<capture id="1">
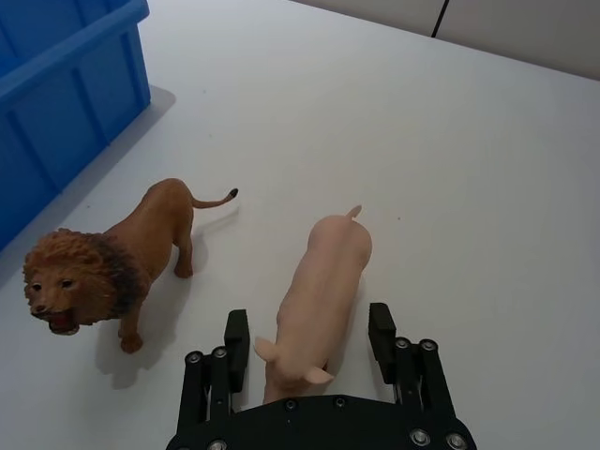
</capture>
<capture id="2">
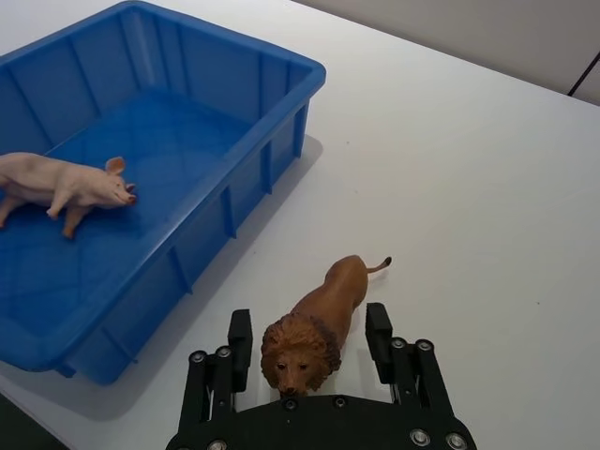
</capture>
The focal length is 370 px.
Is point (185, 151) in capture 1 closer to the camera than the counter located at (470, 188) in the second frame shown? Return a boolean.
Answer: true
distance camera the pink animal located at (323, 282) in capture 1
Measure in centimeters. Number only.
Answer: 15
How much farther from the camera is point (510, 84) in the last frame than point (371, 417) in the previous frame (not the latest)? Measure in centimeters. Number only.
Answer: 30
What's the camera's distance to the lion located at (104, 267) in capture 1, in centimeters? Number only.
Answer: 12
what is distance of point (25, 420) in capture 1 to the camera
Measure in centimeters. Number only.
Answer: 14
